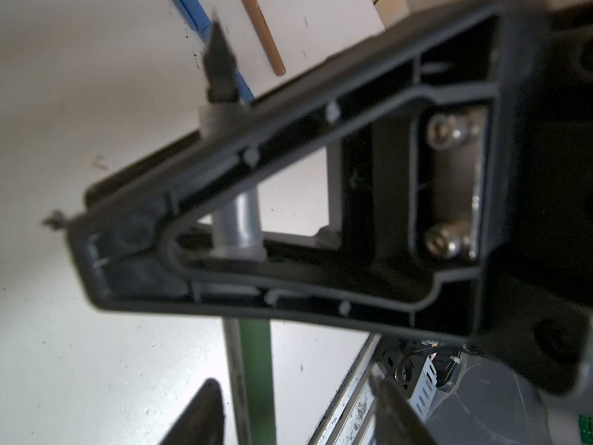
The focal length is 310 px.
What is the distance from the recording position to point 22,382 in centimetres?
18.1

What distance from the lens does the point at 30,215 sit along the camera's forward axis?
7.68 inches

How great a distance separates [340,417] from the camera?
1.026 ft

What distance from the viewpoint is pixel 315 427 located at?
0.291 meters

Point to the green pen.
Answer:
(254, 377)

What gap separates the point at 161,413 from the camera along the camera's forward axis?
219 millimetres

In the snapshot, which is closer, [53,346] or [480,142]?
[480,142]

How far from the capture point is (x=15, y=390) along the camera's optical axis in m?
0.179

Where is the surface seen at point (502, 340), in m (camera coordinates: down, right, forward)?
(0.024, 0.044, 0.066)

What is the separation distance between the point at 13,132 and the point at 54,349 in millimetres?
130

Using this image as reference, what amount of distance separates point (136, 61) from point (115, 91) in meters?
0.032

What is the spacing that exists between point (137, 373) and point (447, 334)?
8.60 inches

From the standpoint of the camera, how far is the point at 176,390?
22.7 centimetres

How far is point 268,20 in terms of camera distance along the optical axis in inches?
13.37

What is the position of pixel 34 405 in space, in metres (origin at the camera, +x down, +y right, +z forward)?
(0.100, -0.153, 0.182)

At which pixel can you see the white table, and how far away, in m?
(2, 281), 0.183 m

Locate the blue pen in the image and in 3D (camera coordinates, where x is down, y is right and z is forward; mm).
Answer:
[189, 9], at (-178, -96, 276)

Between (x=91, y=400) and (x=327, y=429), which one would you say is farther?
(x=327, y=429)

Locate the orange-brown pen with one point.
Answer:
(256, 14)

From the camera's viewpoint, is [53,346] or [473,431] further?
[473,431]

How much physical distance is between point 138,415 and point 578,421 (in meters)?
0.755
